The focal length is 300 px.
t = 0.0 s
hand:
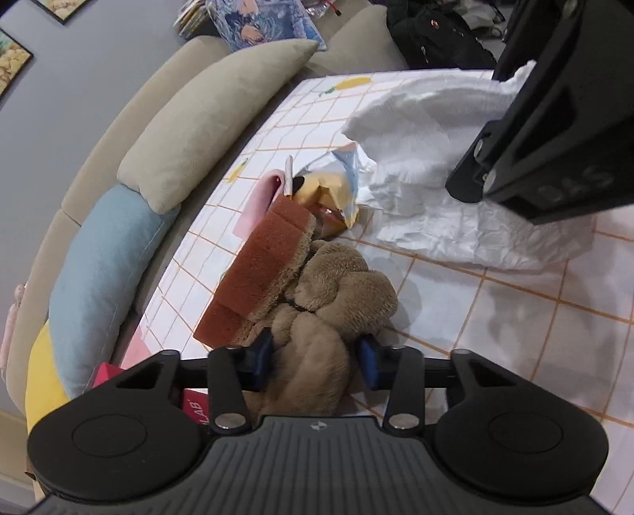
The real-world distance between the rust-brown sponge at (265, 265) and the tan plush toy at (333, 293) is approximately 4.2 centimetres.
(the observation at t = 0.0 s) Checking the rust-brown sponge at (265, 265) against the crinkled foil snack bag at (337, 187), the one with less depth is the rust-brown sponge.
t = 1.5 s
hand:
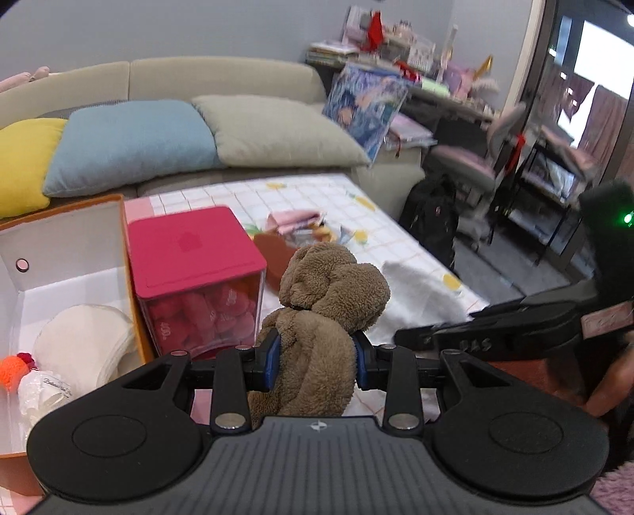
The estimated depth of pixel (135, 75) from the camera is 85.1 centimetres.
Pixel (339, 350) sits 11.3 centimetres from the camera.
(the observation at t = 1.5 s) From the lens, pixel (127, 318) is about 26.9 centimetres away.
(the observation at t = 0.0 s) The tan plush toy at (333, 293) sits 14.1 centimetres from the camera.
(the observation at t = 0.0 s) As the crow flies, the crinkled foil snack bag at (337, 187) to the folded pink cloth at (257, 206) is 6.9 centimetres.
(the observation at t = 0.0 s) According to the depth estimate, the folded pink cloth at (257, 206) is 22.9 centimetres from the camera.
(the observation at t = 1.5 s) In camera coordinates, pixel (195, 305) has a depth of 24.6 centimetres.
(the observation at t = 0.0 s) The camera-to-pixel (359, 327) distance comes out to 13.2 centimetres.
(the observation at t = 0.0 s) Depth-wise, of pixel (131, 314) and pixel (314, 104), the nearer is pixel (314, 104).
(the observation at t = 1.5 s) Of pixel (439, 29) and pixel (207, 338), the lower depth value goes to pixel (207, 338).
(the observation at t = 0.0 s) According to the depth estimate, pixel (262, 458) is 4.9 centimetres from the camera.
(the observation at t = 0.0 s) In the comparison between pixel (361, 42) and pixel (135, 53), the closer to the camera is pixel (361, 42).
